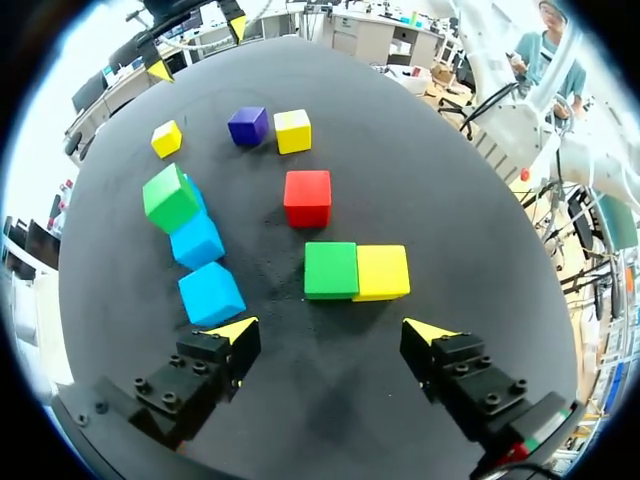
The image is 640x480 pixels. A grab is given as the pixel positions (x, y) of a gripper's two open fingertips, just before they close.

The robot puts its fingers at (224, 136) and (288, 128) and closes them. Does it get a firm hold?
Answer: No

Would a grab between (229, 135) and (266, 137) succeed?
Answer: Yes

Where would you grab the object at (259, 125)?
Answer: [[237, 154], [269, 114]]

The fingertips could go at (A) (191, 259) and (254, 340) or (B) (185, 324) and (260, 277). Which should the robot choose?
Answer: B

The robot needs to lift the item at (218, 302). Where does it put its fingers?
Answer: [[180, 313], [265, 285]]

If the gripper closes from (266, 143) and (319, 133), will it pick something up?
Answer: Yes

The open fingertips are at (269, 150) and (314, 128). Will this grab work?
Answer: Yes

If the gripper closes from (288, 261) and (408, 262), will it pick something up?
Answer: Yes

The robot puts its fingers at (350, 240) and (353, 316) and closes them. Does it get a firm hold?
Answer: Yes

